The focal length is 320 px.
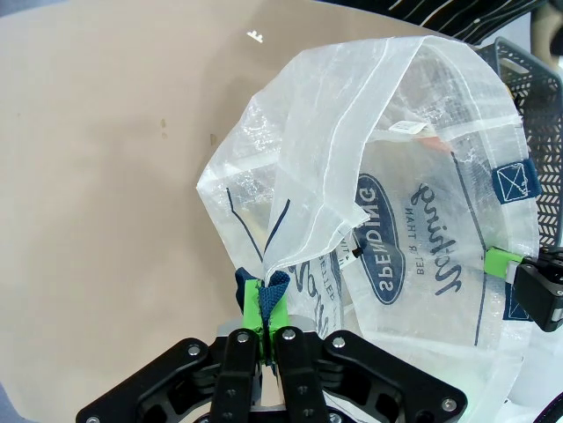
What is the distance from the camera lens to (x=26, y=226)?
28.7 centimetres

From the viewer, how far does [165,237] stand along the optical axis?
1.124 feet

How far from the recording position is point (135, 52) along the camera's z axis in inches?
11.69

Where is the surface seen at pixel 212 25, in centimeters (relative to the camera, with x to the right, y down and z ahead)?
(-8.9, -23.9, 31.7)

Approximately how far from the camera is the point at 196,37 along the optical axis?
12.39 inches

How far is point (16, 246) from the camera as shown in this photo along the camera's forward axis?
0.284 metres

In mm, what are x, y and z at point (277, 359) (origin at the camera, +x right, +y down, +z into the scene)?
(-3, 44, 99)

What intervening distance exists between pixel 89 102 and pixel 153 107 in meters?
0.079

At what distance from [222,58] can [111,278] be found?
0.942ft

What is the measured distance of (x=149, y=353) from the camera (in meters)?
0.356

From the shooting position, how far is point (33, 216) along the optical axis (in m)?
0.289

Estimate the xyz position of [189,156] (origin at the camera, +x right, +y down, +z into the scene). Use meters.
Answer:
(-0.110, -0.079, 0.337)

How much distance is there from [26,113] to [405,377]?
42.7cm

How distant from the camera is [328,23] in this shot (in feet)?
1.170

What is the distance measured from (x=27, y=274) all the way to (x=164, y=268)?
0.184 metres

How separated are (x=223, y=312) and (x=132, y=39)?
1.140 ft

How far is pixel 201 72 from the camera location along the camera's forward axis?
0.325m

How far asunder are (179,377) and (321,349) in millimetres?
49
